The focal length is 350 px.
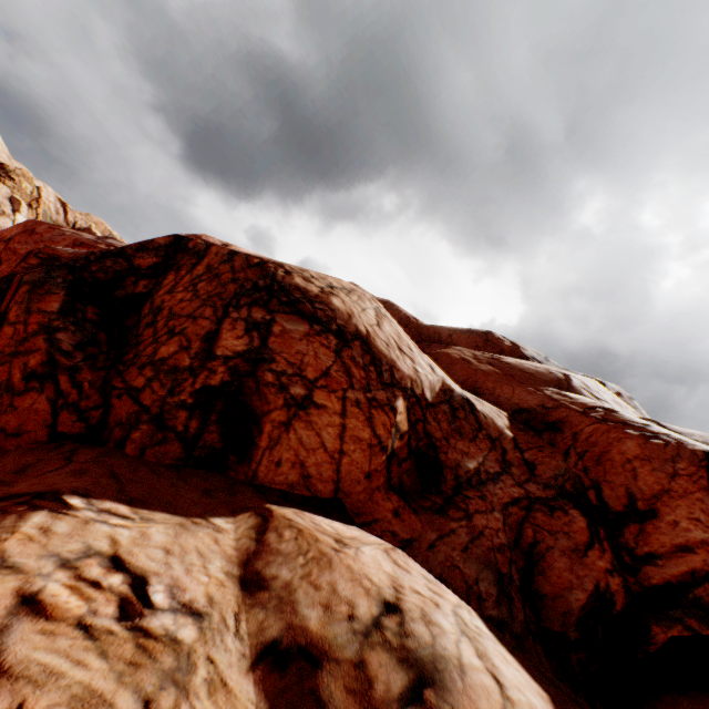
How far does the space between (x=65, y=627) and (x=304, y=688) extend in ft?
8.25

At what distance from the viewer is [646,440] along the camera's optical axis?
10.5 m

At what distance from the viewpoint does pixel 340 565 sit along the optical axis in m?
5.49

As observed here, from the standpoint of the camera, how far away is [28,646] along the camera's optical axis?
3270 millimetres

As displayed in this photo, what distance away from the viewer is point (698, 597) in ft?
28.3

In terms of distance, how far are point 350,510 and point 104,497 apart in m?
5.08

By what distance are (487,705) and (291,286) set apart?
8.63m

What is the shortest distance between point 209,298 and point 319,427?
4.16 m

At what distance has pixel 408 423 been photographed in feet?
31.4

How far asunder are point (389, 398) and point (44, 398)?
25.3 ft

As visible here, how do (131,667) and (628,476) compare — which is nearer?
(131,667)

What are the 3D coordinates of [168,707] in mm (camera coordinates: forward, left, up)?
(3268, 1710, -3252)

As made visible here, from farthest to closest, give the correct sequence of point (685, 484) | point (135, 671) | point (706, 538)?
point (685, 484) > point (706, 538) > point (135, 671)

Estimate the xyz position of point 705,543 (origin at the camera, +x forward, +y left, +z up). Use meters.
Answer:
(8.79, -8.69, -4.68)

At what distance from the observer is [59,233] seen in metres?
13.1

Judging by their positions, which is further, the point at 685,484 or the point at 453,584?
the point at 685,484

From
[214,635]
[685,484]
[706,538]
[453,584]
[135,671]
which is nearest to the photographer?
[135,671]

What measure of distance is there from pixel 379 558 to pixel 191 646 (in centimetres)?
310

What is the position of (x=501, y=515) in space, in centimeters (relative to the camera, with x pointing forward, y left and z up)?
(977, -404, -444)

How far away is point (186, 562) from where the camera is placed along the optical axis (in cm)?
504

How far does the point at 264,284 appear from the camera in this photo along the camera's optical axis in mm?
9258

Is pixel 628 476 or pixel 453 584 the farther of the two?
pixel 628 476

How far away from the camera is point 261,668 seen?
13.1 ft
